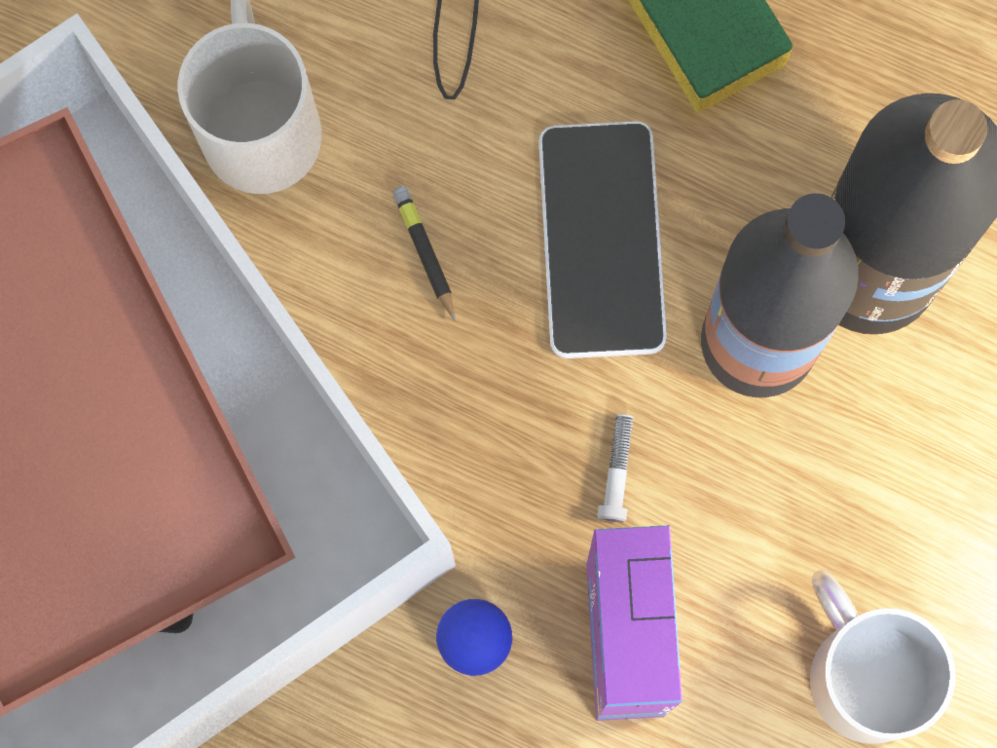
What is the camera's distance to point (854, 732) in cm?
141.3

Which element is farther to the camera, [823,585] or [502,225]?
[502,225]

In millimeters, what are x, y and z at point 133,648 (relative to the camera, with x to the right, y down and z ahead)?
(-230, 173, 1475)

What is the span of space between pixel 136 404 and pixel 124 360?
0.090 feet

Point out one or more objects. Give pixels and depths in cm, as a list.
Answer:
- phone (602, 240): 151.7 cm
- box (633, 623): 129.9 cm

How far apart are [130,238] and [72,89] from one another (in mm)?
161

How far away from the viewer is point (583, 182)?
152.4 centimetres

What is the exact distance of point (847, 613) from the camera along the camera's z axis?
4.619ft

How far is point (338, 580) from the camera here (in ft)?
4.860

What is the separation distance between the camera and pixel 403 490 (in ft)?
4.508

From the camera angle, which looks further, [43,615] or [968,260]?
[968,260]

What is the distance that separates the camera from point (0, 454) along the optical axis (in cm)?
138.7

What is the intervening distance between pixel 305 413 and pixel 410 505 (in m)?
0.158

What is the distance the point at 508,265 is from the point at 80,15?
33.4 cm

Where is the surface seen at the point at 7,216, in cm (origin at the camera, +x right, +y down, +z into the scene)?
(-29.3, -9.4, 139.2)

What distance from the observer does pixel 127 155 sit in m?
1.537

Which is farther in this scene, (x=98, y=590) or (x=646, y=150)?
(x=646, y=150)

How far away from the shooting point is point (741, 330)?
1.353 meters
